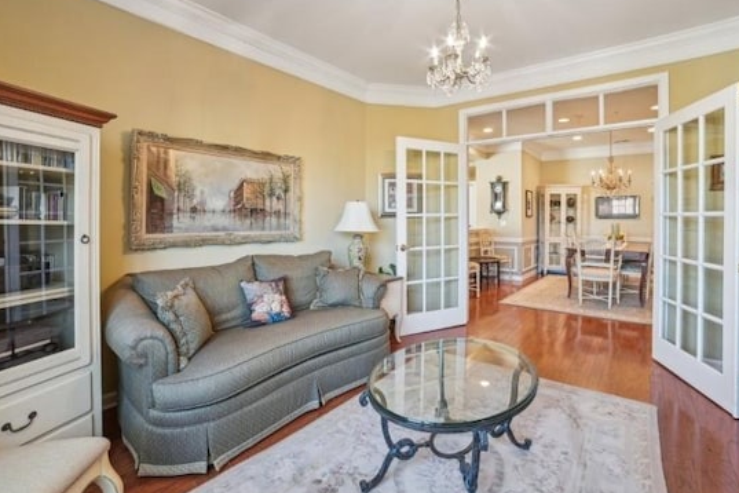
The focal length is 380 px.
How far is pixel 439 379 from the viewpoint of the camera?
2.11 metres

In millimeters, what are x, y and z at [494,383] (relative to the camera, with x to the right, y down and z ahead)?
(656, 709, 2017)

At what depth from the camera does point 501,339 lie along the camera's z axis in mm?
3942

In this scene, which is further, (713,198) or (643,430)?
(713,198)

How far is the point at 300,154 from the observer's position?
12.2ft

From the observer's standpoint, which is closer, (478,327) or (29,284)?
(29,284)

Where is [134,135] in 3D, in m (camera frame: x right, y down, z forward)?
(-1.55, -0.74, 2.56)

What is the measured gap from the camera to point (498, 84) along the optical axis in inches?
156

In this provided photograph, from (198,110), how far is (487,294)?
16.6 feet

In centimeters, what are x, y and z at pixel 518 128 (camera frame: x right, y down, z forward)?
(165, -131, 414)

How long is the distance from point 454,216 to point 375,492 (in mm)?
3108

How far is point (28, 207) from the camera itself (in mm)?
1918

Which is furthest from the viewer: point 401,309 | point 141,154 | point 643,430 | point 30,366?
point 401,309

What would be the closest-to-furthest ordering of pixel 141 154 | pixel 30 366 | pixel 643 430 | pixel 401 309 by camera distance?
pixel 30 366, pixel 643 430, pixel 141 154, pixel 401 309

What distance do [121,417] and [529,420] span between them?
232 centimetres

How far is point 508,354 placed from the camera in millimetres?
2326

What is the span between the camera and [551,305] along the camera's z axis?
5.38 m

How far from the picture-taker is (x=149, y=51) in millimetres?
2628

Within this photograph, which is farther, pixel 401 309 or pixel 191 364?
pixel 401 309

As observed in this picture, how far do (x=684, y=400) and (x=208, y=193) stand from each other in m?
3.70

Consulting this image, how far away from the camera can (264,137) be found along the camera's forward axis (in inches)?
133

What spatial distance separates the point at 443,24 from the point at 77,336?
3.13m

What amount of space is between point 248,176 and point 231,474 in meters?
2.15
